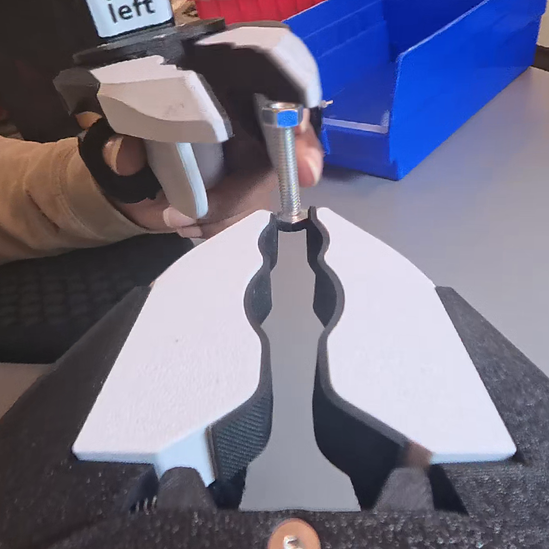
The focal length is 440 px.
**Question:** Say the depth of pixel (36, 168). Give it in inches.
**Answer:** about 12.5 inches

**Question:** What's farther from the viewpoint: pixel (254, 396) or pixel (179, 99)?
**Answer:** pixel (179, 99)

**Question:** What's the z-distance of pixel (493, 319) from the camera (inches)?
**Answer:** about 9.1 inches

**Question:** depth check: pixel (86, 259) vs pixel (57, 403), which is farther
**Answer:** pixel (86, 259)

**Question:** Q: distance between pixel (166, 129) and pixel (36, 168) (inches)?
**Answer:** about 9.4 inches

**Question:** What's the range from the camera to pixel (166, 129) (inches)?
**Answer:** about 4.9 inches

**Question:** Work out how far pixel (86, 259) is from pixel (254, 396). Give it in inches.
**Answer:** about 12.2 inches

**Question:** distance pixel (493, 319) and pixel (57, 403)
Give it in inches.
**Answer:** about 8.6 inches

